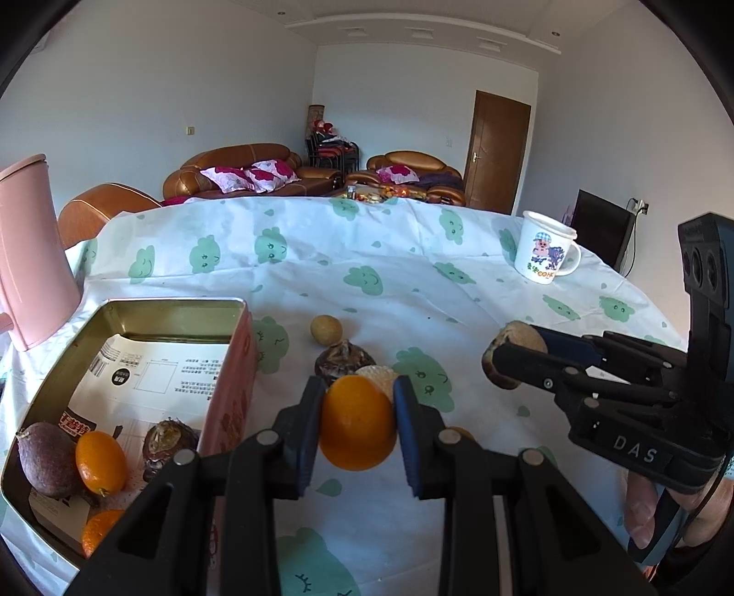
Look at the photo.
Q: Quick one: depth of the orange at pixel (358, 426) (centimetres)?
A: 9.9 cm
Q: What's the camera's distance to the pink tin at pixel (232, 366) (centimetres)?
A: 14.7 cm
Q: How far into the scene is the spot at (278, 147), counting from the camera (centimetres)?
A: 303.5 cm
Q: Find the depth of the spot at (572, 444). (in centimetres)
A: 15.0 cm
Q: Measure the orange at pixel (358, 426) to the pink tin at pixel (232, 366), straight line. (in centimetres)
A: 8.8 cm
Q: Can you see whether the spot at (564, 402) or the spot at (420, 303) is farther from the camera?
A: The spot at (420, 303)
Q: The spot at (525, 122) and the spot at (277, 217): which of them is farther from the lens?
A: The spot at (525, 122)
